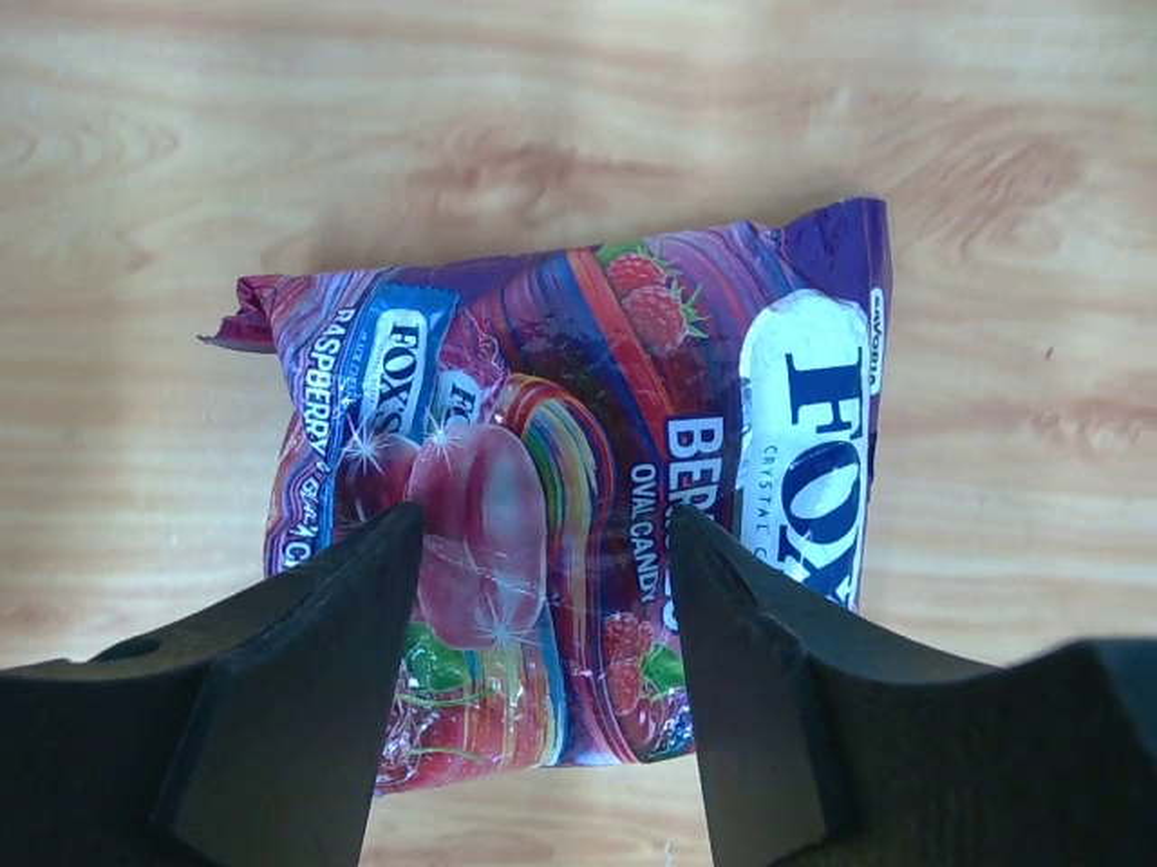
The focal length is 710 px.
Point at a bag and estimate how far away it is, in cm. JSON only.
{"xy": [548, 398], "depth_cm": 13.3}
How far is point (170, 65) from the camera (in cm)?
15.4
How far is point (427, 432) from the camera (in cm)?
13.5
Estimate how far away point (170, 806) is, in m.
0.061
